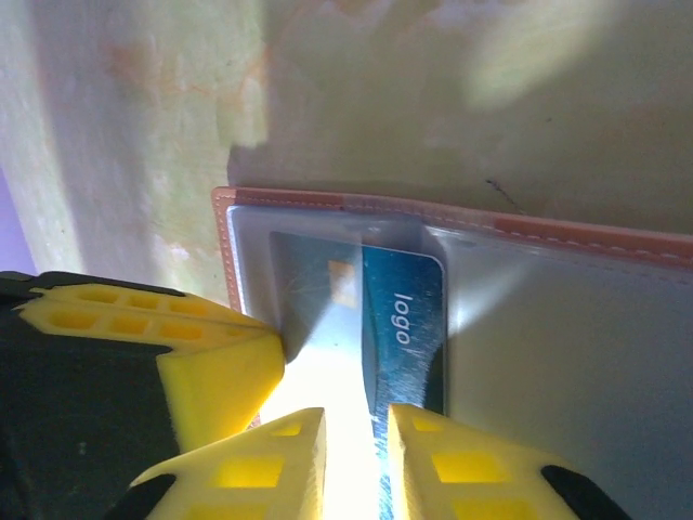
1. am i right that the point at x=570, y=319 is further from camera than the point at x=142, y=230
No.
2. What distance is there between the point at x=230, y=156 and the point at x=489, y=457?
0.114 m.
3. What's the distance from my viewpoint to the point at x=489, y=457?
0.069 m.
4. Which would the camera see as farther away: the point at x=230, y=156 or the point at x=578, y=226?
The point at x=230, y=156.
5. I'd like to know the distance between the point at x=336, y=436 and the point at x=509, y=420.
0.049 m.
